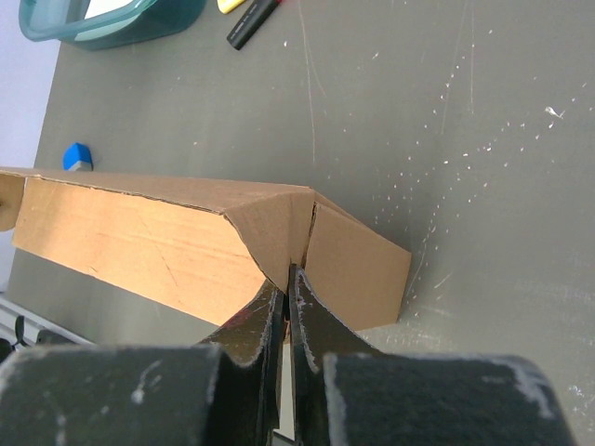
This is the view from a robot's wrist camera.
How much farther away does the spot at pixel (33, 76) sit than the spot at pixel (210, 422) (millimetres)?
637
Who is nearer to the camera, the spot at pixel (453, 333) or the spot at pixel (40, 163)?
spot at pixel (453, 333)
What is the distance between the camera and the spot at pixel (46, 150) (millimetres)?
644
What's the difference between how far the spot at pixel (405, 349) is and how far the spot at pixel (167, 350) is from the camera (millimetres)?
266
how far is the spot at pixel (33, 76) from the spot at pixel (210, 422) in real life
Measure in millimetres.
851
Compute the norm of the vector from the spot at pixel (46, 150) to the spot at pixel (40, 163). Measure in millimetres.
28
